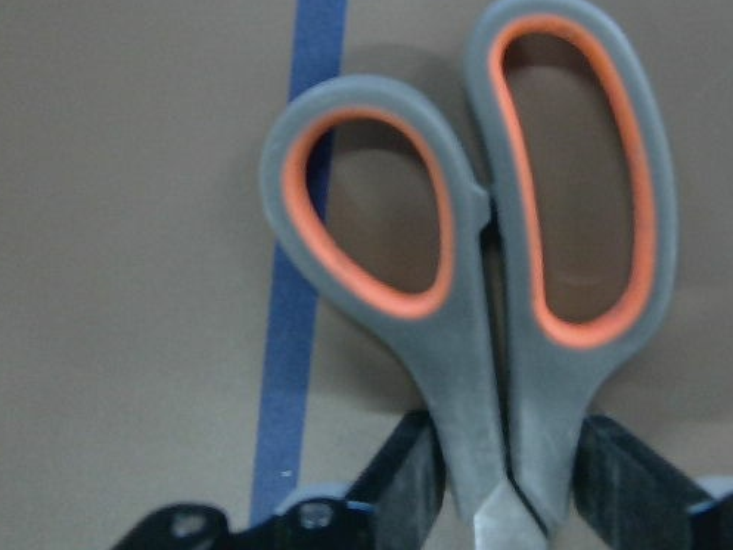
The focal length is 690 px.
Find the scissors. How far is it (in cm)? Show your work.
Position in the image: (512, 475)
Edges: (387, 344), (670, 162)
Size in the image = sqrt((670 - 387)**2 + (344 - 162)**2) = 336 px
Physical size ~ 6.7 cm
Distance from the camera = focal length * physical size / size in the image = 690 * 6.7 / 336 = 13.8 cm
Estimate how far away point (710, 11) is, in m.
0.136
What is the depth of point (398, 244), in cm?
14.3
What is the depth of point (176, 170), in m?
0.144
